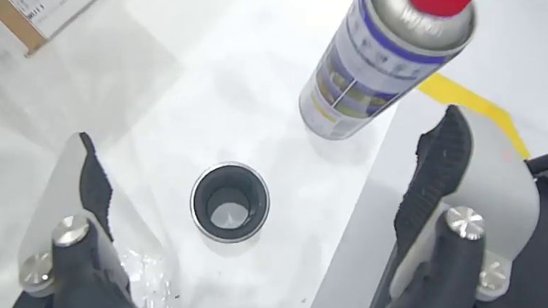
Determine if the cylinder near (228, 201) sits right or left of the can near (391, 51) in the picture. left
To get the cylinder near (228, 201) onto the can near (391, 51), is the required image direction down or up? up
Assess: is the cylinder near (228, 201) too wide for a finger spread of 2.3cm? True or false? True.
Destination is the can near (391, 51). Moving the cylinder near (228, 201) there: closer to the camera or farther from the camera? closer
